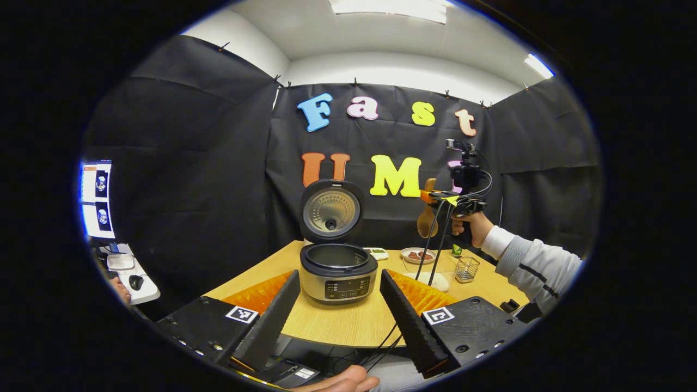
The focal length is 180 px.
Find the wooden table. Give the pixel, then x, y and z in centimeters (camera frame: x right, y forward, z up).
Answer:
(348, 321), at (0.1, 34.0, -36.3)

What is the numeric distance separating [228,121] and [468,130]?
1.696 metres

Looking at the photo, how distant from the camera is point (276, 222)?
3.695 feet

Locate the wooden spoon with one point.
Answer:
(426, 224)

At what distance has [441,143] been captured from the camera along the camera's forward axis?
1077 mm

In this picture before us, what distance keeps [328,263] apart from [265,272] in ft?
0.865

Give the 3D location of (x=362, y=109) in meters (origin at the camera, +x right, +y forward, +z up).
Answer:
(0.104, 1.119, 0.732)

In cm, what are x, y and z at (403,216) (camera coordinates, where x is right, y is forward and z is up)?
(35.9, 108.7, -13.9)

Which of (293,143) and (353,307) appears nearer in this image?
(353,307)

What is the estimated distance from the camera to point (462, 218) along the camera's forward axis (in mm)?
339

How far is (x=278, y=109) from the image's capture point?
1.115m

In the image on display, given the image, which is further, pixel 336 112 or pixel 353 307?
pixel 336 112

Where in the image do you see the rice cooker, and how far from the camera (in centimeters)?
(336, 272), 41.0 centimeters

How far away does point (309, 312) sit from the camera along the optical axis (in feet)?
1.206

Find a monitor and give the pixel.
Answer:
(98,198)

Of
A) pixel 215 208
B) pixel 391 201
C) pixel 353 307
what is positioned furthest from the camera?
pixel 391 201

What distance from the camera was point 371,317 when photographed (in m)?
0.361

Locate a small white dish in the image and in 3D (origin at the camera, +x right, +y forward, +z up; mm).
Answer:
(377, 252), at (160, 893, -338)

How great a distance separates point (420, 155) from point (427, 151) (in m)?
0.063

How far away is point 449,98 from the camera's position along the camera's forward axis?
1.058 metres

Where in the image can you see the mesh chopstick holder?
(467, 268)

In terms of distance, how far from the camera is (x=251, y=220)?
987 mm

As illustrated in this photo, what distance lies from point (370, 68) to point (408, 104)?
576 mm
